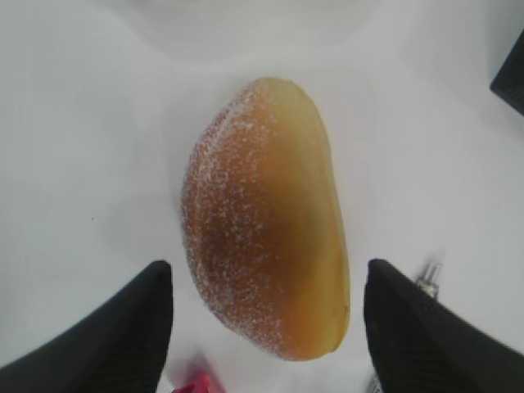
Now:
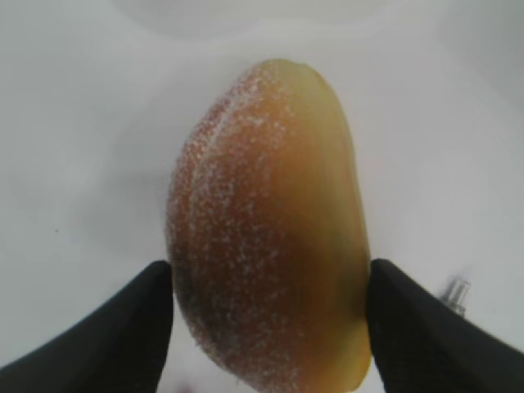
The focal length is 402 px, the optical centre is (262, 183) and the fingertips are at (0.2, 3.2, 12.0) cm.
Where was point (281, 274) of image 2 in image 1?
[265, 242]
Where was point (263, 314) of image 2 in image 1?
[251, 273]
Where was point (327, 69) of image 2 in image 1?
[309, 83]
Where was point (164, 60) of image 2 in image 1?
[175, 78]
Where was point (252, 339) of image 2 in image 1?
[243, 292]
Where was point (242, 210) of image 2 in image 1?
[235, 192]
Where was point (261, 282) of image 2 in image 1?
[250, 248]
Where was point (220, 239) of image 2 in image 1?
[218, 214]
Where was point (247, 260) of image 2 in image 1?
[239, 231]
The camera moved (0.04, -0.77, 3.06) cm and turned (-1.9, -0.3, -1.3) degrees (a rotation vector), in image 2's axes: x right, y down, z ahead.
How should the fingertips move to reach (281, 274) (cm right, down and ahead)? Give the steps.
Same point in image 1: (265, 242)
Lens distortion: small
Corrected for the turn = (265, 242) rotated by (1.9, 0.3, 1.3) degrees = (266, 229)
Disparity in y = 229 − 274 = -45 px
Pixels from centre = 229 − 183 = 46 px
Depth = (focal length × move down − pixels from centre × move ahead) / disparity = (402 × (-0.77) − 46 × 3.06) / (-45) = (-309.54 − 140.76) / (-45) = -450.3 / (-45) = 10.0 cm
Right of the camera = (x − centre x) × depth / focal length = (281 − 262) × 10.0 / 402 = 0.5 cm
Down from the camera = (y − centre y) × depth / focal length = (274 − 183) × 10.0 / 402 = 2.3 cm
From the fingertips = (right, down, depth) − fingertips = (0.5, 2.3, 10.0) − (0.2, 3.2, 12.0) = (0.3, -0.9, -2.0) cm
Would the fingertips close on that exact spot? maybe
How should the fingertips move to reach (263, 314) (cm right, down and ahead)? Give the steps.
Same point in image 1: (251, 273)
Lens distortion: small
Corrected for the turn = (251, 273) rotated by (1.9, 0.3, 1.3) degrees = (251, 259)
Disparity in y = 259 − 314 = -55 px
Pixels from centre = 259 − 183 = 76 px
Depth = (focal length × move down − pixels from centre × move ahead) / disparity = (402 × (-0.77) − 76 × 3.06) / (-55) = (-309.54 − 232.56) / (-55) = -542.1 / (-55) = 9.9 cm
Right of the camera = (x − centre x) × depth / focal length = (263 − 262) × 9.9 / 402 = 0.0 cm
Down from the camera = (y − centre y) × depth / focal length = (314 − 183) × 9.9 / 402 = 3.2 cm
From the fingertips = (right, down, depth) − fingertips = (0.0, 3.2, 9.9) − (0.2, 3.2, 12.0) = (-0.2, 0.0, -2.1) cm
Would the fingertips close on that exact spot? yes
